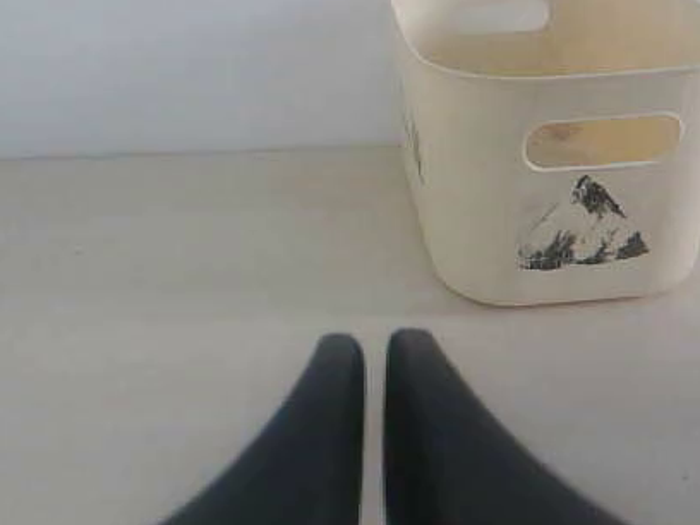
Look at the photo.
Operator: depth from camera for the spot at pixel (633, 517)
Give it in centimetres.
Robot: 35.3cm from the camera.
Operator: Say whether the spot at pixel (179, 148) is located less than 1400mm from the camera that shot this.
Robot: yes
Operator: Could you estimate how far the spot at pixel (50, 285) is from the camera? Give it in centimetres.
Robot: Somewhere near 54.5cm.
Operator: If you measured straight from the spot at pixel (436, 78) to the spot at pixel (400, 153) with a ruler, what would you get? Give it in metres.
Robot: Close to 0.264m.
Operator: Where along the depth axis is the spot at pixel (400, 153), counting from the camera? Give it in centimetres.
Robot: I'd estimate 68.4cm.
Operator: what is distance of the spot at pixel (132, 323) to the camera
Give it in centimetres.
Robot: I'd estimate 50.2cm.
